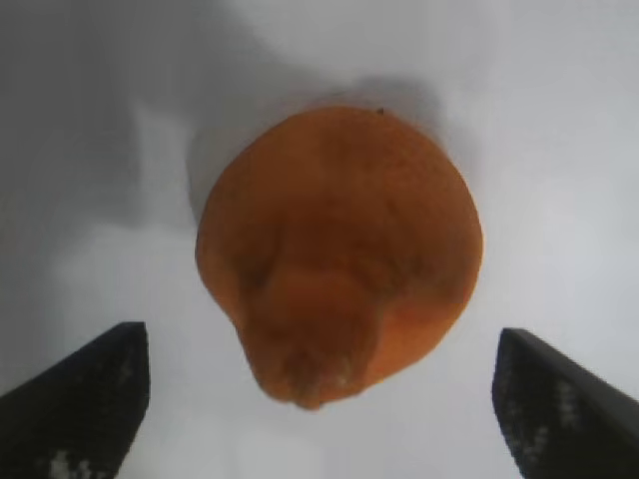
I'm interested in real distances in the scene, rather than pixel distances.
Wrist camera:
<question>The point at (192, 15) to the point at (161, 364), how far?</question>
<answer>12.8 centimetres</answer>
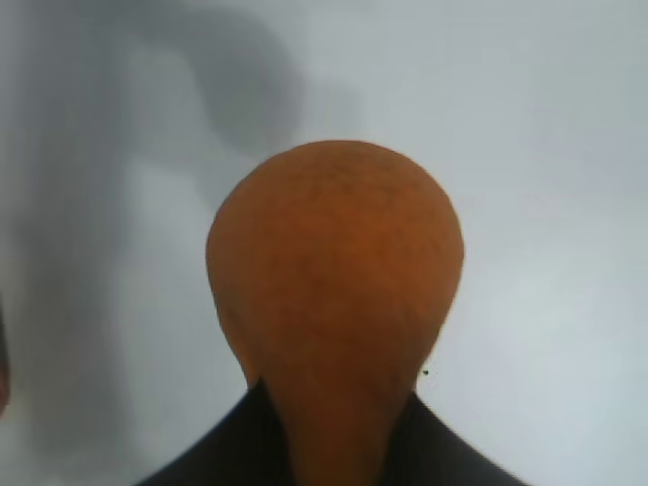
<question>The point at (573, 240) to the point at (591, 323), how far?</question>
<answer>4.5 centimetres</answer>
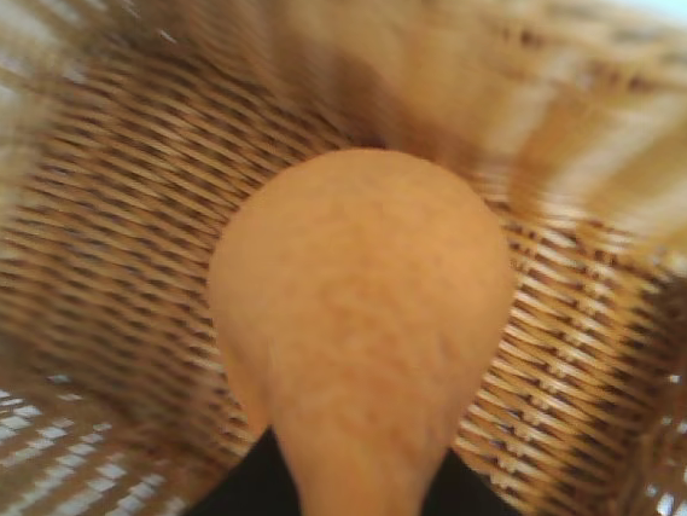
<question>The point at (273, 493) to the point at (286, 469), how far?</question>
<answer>0.5 centimetres</answer>
